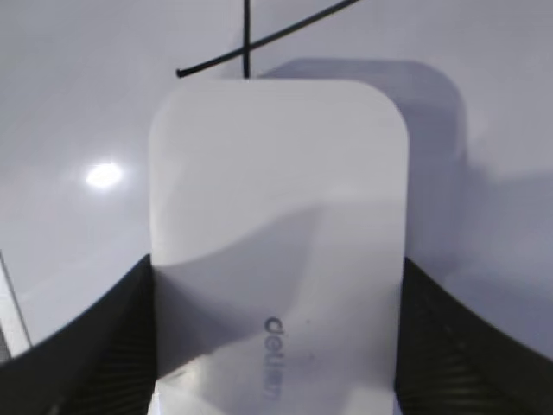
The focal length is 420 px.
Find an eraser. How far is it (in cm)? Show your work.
Location: (276, 217)
Edges: (151, 247), (403, 247)
Span in pixels = 403 - 151 = 252 px
True span ≈ 6.1 cm
Depth = focal length · true span / span in pixels = 420 · 6.1 / 252 = 10.2 cm
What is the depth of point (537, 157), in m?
0.12
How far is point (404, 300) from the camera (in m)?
0.10
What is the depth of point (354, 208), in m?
0.10
